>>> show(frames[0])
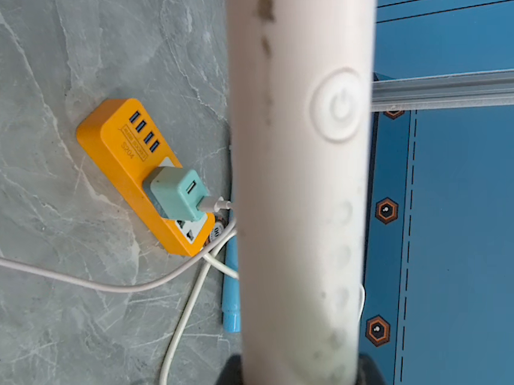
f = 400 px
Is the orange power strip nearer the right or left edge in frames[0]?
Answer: Left
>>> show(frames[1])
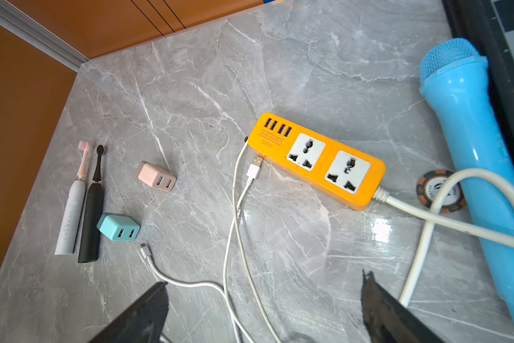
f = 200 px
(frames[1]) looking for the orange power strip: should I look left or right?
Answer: Right
